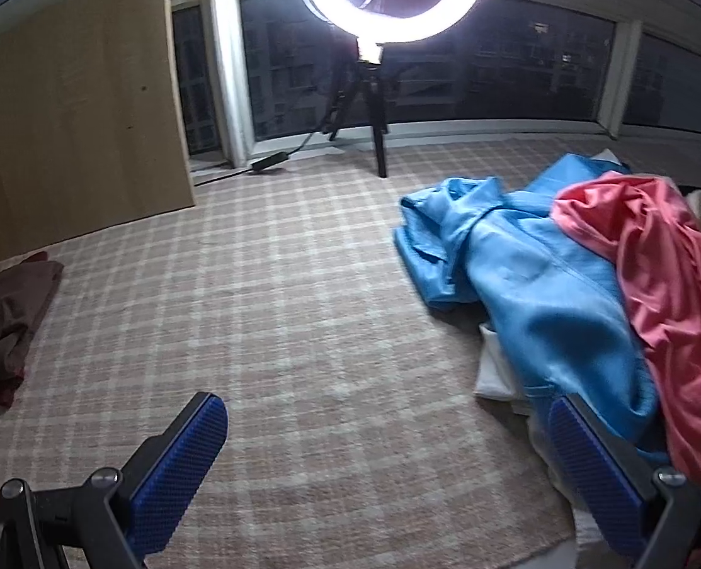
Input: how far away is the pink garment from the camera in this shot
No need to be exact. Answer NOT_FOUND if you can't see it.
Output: The pink garment lies at roughly 226 millimeters from the camera.
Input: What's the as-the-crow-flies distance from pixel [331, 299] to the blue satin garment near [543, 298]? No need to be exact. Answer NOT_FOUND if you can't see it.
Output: Measured in 3D, the distance from pixel [331, 299] to the blue satin garment near [543, 298] is 218 millimeters.
